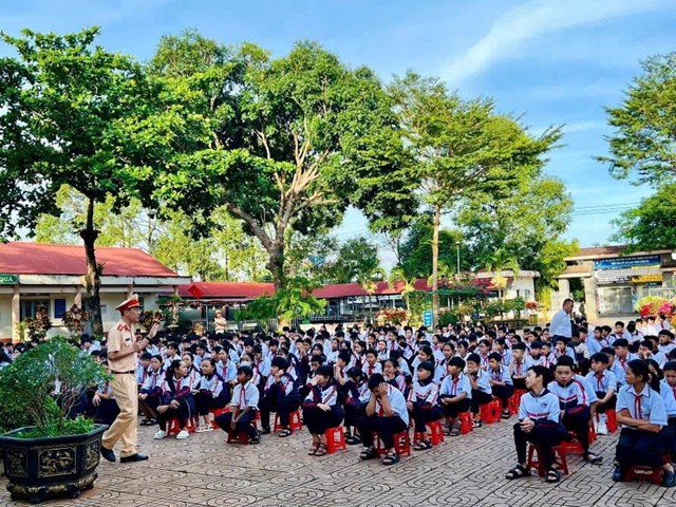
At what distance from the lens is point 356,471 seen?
6.88m

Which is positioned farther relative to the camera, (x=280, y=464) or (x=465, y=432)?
(x=465, y=432)

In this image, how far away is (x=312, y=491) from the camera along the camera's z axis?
20.1 ft

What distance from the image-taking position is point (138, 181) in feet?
52.9

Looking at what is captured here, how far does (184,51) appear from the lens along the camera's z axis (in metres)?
25.5

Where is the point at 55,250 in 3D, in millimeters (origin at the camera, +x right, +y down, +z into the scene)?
(-12224, -114, 27906)

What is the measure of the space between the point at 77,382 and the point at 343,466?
296cm

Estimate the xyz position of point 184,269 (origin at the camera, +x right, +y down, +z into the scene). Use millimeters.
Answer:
(-9799, 1044, 41125)

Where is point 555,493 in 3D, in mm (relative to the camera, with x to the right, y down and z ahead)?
(1923, 2129, 5715)

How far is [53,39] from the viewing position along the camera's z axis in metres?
16.0

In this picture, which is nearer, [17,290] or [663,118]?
[17,290]

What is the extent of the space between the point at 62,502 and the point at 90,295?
13.1 meters

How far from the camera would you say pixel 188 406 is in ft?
30.6

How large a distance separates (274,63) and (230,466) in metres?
21.5

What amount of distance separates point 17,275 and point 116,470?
713 inches

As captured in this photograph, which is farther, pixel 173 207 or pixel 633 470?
pixel 173 207

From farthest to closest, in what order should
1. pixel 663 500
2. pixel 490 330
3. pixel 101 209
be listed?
pixel 101 209
pixel 490 330
pixel 663 500

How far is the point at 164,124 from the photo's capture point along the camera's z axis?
53.1 feet

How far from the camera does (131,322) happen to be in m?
7.75

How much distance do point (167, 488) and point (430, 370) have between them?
347 centimetres

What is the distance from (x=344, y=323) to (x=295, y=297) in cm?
1155

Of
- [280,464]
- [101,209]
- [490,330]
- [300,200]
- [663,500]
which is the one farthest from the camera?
[101,209]

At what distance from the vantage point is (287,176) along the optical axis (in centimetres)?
2827
